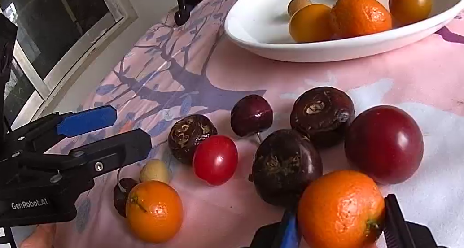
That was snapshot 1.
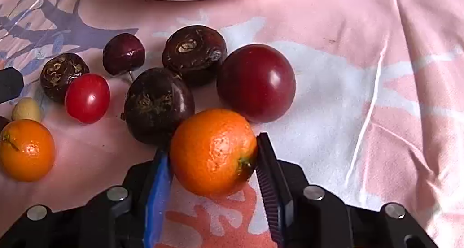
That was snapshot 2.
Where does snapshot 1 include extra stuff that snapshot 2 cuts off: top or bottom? top
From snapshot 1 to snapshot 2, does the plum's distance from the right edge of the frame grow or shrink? grow
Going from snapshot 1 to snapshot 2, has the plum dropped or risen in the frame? risen
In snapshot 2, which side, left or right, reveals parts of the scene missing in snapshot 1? right
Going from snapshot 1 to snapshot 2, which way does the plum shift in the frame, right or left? left
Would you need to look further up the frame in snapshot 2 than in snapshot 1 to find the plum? yes
